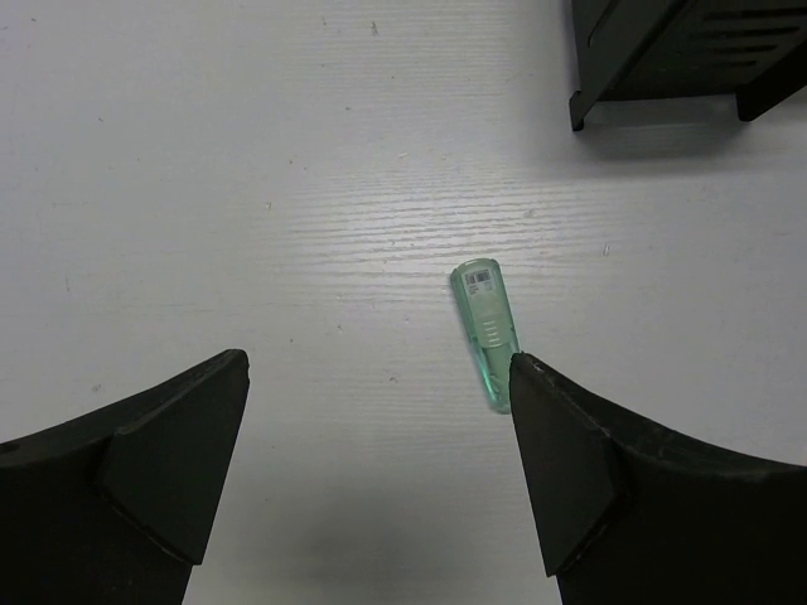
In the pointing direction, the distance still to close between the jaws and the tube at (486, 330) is 0.079 meters.
